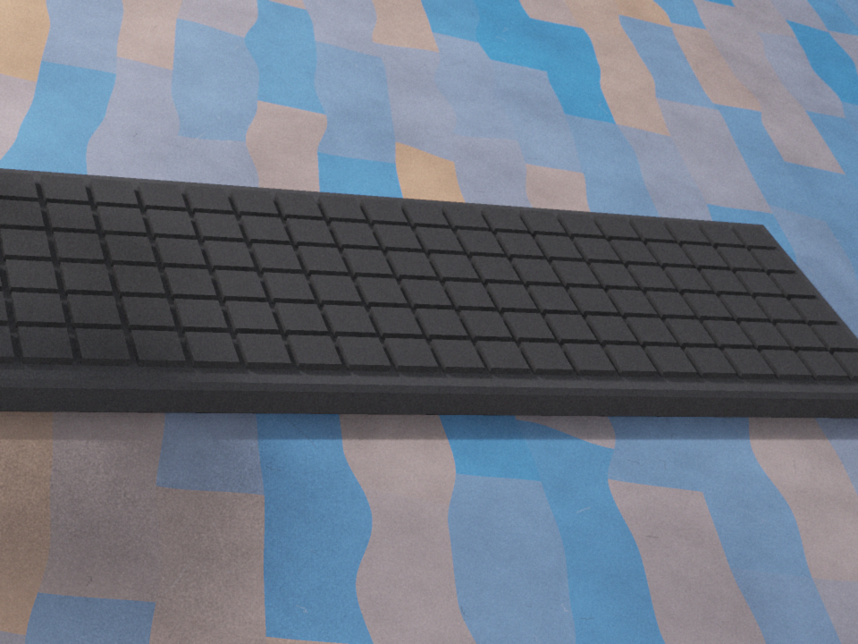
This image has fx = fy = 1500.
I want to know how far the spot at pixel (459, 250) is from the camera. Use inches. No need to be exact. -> approx. 24 inches
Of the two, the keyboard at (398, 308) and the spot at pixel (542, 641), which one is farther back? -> the keyboard at (398, 308)
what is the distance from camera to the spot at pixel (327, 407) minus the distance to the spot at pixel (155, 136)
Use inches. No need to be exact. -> approx. -5 inches
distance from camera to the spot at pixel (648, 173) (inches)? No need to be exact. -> approx. 30 inches
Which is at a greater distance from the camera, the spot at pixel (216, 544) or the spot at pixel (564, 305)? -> the spot at pixel (564, 305)
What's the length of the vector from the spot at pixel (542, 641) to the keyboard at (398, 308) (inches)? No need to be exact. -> approx. 6 inches
